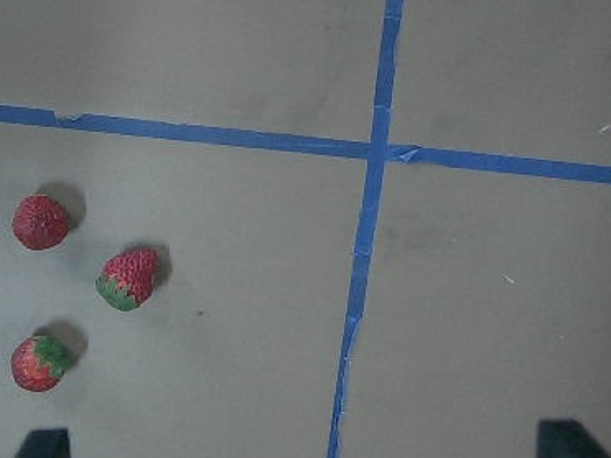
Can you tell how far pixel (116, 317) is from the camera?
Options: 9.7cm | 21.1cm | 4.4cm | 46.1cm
46.1cm
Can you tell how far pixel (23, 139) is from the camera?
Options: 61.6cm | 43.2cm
43.2cm
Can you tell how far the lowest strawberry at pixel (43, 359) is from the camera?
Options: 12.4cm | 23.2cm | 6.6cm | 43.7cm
43.7cm
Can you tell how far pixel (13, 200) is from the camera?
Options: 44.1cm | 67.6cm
44.1cm
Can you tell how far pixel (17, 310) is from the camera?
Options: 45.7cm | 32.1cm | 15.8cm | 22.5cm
45.7cm
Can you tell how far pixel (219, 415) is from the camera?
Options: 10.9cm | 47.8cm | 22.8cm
47.8cm
